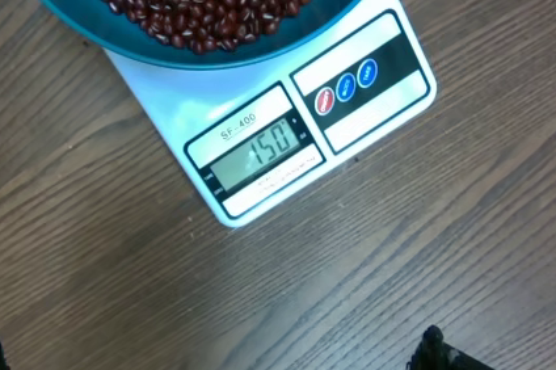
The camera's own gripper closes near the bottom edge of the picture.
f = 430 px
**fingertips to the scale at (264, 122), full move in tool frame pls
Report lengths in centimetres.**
right 2.9 centimeters, up 0.8 centimeters, forward 17.5 centimeters

